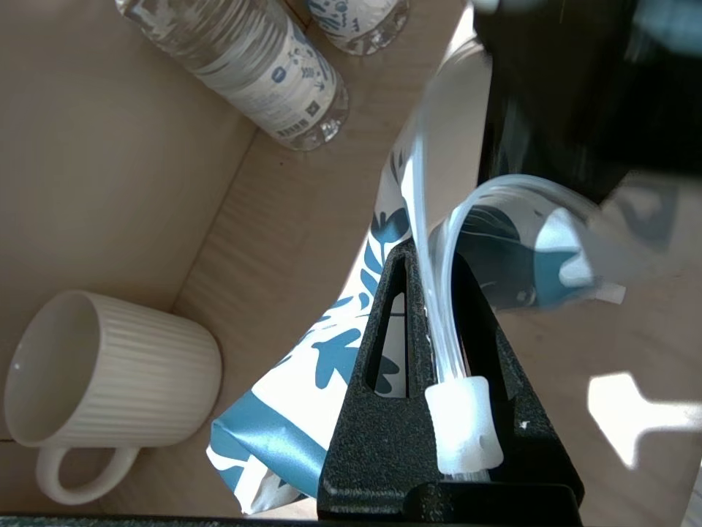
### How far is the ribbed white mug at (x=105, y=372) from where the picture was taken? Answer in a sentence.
The range from the camera to the ribbed white mug at (x=105, y=372) is 26.6 centimeters.

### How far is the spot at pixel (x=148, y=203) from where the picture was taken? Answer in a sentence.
The range from the camera to the spot at pixel (x=148, y=203) is 35.2 centimeters.

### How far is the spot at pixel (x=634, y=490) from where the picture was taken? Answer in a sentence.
The range from the camera to the spot at pixel (x=634, y=490) is 20.1 centimeters.

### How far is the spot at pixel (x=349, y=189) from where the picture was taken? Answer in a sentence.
The range from the camera to the spot at pixel (x=349, y=189) is 33.7 centimeters.

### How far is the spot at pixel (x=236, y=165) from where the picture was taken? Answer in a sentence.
The range from the camera to the spot at pixel (x=236, y=165) is 40.3 centimeters.

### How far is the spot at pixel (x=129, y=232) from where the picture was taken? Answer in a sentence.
The range from the camera to the spot at pixel (x=129, y=232) is 34.8 centimeters.

